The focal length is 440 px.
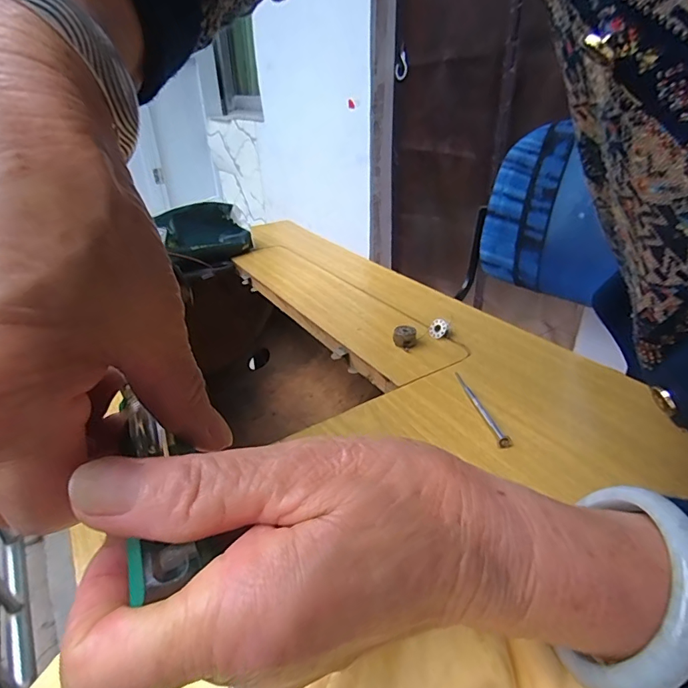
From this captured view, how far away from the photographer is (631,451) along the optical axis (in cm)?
31.1

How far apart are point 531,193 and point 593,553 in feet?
3.174

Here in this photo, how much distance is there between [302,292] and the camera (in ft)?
1.856

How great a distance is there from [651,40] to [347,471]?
0.161m

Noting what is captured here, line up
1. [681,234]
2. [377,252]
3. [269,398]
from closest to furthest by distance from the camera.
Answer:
[681,234]
[269,398]
[377,252]

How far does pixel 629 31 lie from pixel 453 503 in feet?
0.513

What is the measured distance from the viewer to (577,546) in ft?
0.443

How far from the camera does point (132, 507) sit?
11.2 cm

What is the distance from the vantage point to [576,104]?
194mm

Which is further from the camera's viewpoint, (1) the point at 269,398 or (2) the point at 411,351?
(1) the point at 269,398

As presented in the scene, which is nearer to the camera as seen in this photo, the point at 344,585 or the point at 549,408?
the point at 344,585

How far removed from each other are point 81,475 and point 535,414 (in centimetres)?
32.2

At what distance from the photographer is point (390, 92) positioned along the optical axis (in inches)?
59.39

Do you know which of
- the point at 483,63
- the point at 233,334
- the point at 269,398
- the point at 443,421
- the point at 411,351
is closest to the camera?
the point at 443,421

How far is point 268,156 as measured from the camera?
7.112 ft

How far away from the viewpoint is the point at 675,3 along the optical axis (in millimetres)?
128

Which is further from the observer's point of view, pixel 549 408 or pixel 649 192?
pixel 549 408

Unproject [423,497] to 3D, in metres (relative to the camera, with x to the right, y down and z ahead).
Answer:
(0.023, 0.044, 0.125)

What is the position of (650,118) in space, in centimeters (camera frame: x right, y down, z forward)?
(10.3, -7.6, 14.8)

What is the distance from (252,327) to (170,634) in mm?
810

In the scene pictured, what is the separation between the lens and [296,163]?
1875 millimetres

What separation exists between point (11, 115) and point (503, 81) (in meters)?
1.414

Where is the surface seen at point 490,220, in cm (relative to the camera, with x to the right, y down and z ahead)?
(33.9, -28.6, 101.8)
